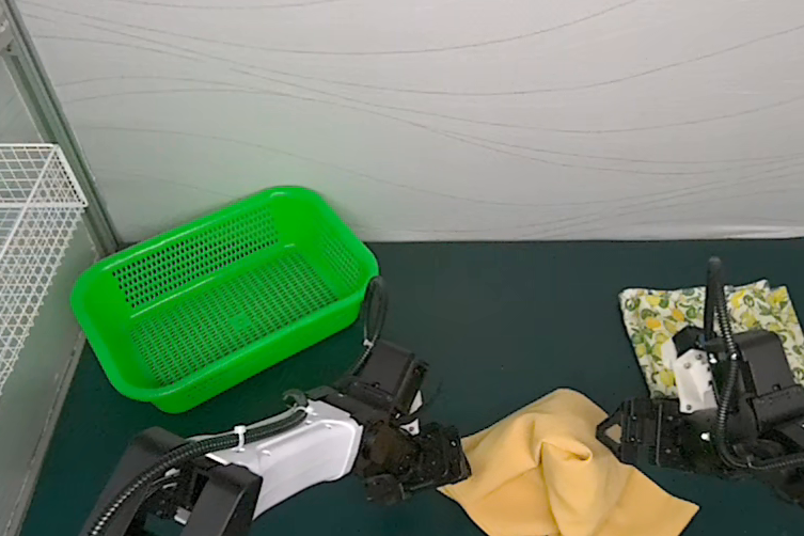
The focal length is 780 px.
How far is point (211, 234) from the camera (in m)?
1.15
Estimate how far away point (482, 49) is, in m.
1.01
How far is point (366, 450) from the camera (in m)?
0.71
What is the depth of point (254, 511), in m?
0.51
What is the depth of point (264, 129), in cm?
110.0
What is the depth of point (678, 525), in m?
0.92
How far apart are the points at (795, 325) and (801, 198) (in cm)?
22.2
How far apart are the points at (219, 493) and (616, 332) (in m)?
0.76
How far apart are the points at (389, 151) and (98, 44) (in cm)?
39.8
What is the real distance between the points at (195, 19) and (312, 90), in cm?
16.9
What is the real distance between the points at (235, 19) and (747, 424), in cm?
76.6
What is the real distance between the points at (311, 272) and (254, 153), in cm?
19.6
